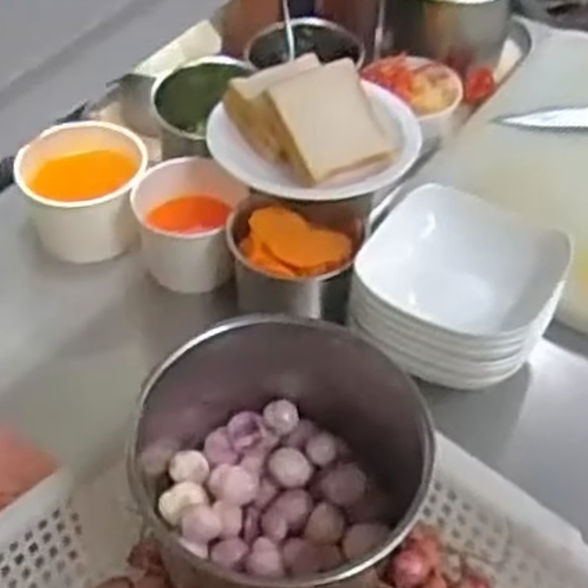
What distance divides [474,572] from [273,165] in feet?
1.315

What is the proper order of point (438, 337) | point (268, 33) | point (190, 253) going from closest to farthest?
point (438, 337), point (190, 253), point (268, 33)

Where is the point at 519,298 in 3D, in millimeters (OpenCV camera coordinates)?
(173, 6, 755)

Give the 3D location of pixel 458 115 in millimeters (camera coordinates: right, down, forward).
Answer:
(168, -183, 1032)

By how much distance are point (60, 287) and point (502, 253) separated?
0.401 m

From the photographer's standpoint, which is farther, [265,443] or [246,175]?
[246,175]

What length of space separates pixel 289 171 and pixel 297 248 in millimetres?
67

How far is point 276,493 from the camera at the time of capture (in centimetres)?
61.4

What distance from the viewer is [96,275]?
884 mm

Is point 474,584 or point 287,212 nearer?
point 474,584

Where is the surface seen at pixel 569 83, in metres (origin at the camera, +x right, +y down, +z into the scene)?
(0.290, -0.221, 1.076)

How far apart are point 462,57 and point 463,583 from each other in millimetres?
655

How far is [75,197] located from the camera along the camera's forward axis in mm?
868

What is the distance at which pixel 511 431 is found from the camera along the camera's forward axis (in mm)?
811

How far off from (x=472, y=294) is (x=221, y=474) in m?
0.265

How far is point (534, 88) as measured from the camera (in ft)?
3.595

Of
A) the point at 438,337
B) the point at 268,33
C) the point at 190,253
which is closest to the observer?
the point at 438,337

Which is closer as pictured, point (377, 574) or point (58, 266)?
point (377, 574)

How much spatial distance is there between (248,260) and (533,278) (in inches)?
8.92

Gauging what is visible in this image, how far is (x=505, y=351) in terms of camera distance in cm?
73.6

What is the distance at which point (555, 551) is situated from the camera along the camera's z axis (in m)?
0.564

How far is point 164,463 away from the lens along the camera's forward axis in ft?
2.013

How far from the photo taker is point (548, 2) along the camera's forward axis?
1.631m
